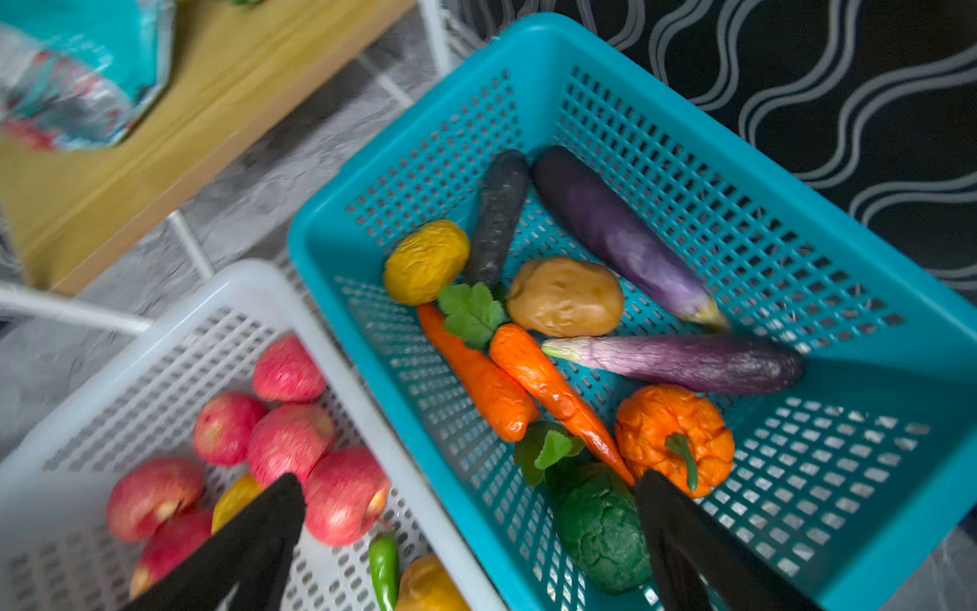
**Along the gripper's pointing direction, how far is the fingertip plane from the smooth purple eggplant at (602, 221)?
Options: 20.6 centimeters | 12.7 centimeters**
20.6 centimeters

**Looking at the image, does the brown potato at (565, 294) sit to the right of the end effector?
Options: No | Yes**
Yes

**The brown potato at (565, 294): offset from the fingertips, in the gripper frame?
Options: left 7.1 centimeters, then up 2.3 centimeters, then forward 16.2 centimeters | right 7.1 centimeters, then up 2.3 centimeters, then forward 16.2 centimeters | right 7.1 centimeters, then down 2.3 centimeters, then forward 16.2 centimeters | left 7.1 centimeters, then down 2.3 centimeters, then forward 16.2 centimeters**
right 7.1 centimeters, then down 2.3 centimeters, then forward 16.2 centimeters

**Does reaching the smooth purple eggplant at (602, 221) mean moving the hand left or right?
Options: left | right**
right

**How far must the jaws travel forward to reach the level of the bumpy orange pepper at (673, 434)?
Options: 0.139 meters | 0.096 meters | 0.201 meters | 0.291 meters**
0.096 meters

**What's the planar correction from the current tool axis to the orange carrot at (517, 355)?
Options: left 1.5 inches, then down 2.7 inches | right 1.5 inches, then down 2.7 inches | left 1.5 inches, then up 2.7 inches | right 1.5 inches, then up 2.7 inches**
right 1.5 inches, then down 2.7 inches

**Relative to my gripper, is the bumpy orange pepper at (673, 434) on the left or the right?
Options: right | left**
right

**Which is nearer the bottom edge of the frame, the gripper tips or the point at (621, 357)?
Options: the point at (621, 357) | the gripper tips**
the gripper tips

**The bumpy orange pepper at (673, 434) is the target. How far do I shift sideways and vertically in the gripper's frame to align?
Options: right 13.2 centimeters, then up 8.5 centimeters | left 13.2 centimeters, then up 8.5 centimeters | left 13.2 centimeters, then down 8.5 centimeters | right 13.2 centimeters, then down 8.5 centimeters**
right 13.2 centimeters, then down 8.5 centimeters

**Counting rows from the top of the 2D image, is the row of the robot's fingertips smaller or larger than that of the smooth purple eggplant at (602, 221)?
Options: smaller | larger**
larger

